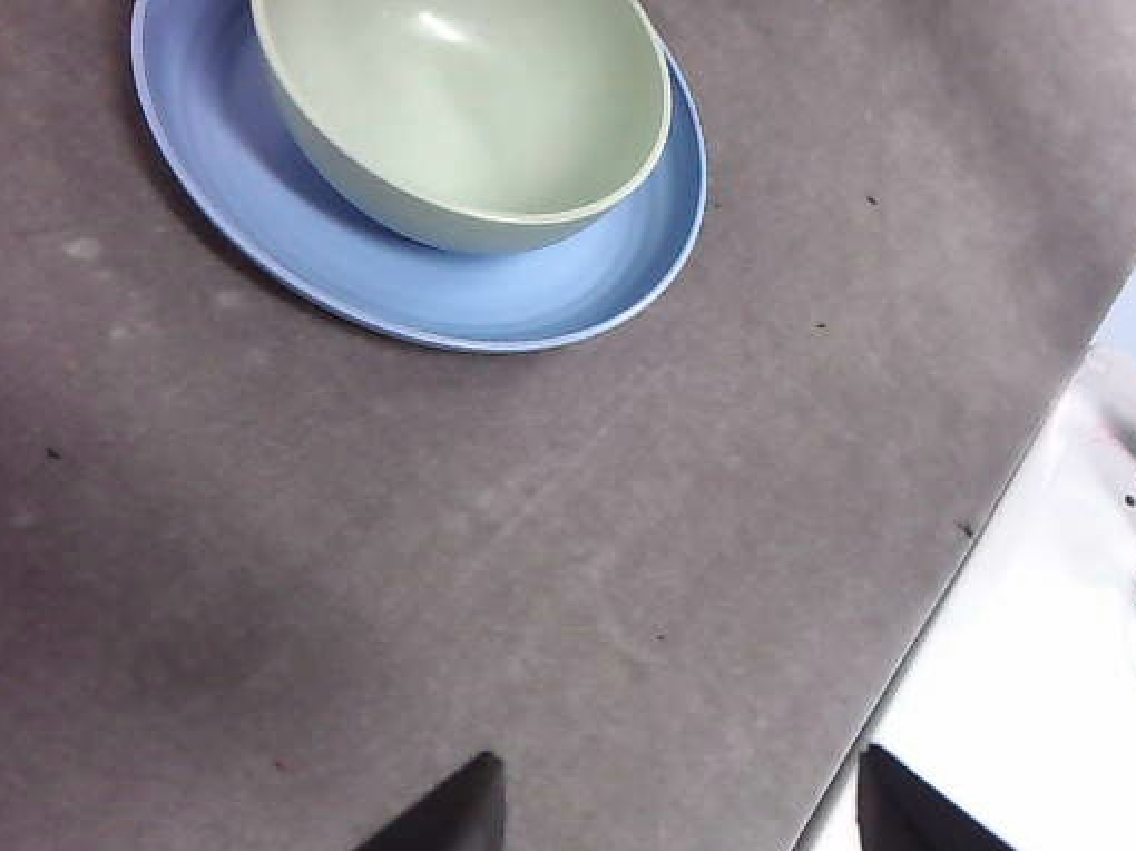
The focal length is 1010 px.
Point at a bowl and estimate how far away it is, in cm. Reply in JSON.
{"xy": [482, 123], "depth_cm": 39.1}
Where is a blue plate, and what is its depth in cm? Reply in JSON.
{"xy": [571, 290], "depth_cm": 38.1}
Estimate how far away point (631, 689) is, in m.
0.343
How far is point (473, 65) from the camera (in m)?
0.397
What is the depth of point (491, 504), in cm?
34.4
